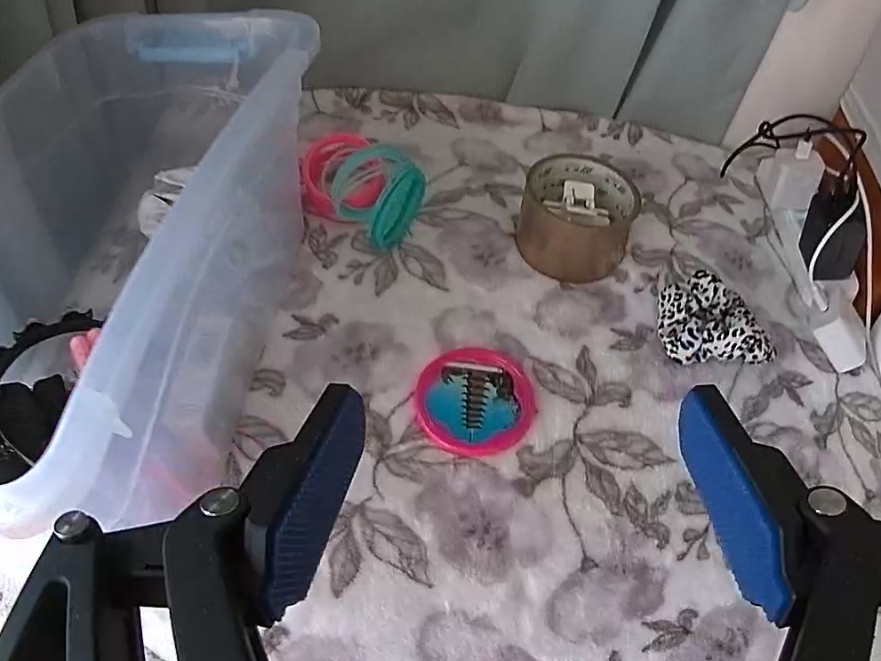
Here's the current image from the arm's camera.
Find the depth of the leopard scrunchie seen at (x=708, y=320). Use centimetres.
36 centimetres.
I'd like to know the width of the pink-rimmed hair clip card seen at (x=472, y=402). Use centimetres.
7 centimetres.
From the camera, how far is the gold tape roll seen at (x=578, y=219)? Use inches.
15 inches.
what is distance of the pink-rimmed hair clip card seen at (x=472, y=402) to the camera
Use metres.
0.31 metres.
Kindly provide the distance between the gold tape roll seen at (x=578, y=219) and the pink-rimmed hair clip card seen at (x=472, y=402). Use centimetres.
15 centimetres.
